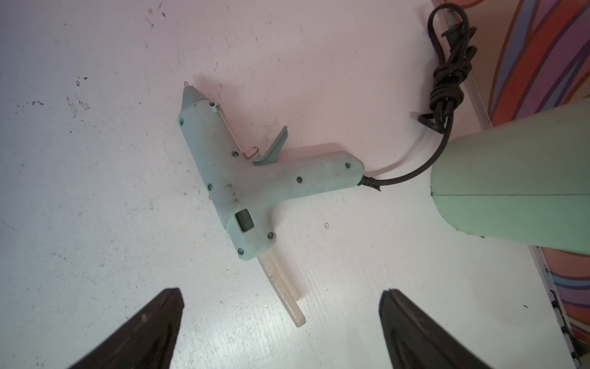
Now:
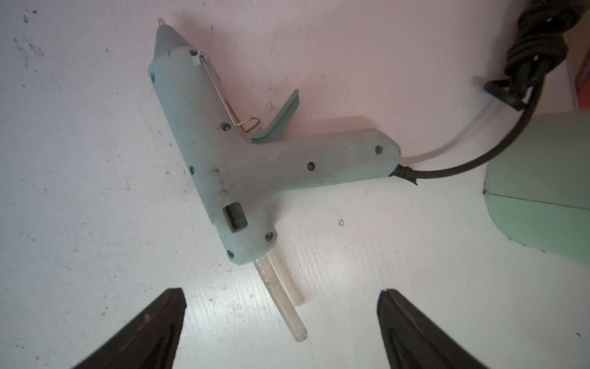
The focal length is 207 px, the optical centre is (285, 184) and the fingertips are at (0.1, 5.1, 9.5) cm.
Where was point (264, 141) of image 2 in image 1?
[263, 164]
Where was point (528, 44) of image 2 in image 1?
[439, 90]
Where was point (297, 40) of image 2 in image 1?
[283, 92]
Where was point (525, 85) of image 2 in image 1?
[441, 117]
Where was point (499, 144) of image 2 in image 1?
[432, 157]
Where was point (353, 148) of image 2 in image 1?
[329, 165]
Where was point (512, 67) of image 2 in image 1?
[432, 105]
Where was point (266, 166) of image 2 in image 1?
[266, 181]
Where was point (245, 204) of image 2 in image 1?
[252, 210]
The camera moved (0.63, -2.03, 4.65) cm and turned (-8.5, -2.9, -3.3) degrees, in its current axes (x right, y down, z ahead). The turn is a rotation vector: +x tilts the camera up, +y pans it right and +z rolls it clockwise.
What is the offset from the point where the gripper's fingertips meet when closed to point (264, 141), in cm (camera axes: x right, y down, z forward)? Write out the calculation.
Same point in image 1: (263, 164)
Lens distortion: small
Corrected for the turn = (263, 164) rotated by (8.5, 2.9, 3.3) degrees = (275, 132)
Shift in x = 275 - 264 = 11 px
Pixels from centre = 275 - 285 = -10 px
Depth = (focal length × move right - pixels from centre × move ahead) / shift = (207 × 0.63 - (-10) × 4.65) / 11 = (130.41 - (-46.5)) / 11 = 176.91 / 11 = 16.1 cm
Right of the camera ≈ -1.6 cm
Down from the camera ≈ -3.0 cm
From the fingertips = (right, down, depth) - fingertips = (-1.6, -3.0, 16.1) - (0.1, 5.1, 9.5) = (-1.7, -8.1, 6.6) cm
Is that point where the fingertips would close? no
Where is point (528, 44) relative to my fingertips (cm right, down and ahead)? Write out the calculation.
Same point in image 1: (439, 90)
Lens distortion: small
Corrected for the turn = (439, 90) rotated by (8.5, 2.9, 3.3) degrees = (477, 56)
Shift in x = 477 - 528 = -51 px
Pixels from centre = 477 - 285 = 192 px
Depth = (focal length × move right - pixels from centre × move ahead) / shift = (207 × 0.63 - 192 × 4.65) / (-51) = (130.41 - 892.8) / (-51) = -762.39 / (-51) = 14.9 cm
Right of the camera ≈ 17.6 cm
Down from the camera ≈ -9.4 cm
From the fingertips = (right, down, depth) - fingertips = (17.6, -9.4, 14.9) - (0.1, 5.1, 9.5) = (17.5, -14.5, 5.4) cm
Is that point where the fingertips would close? no
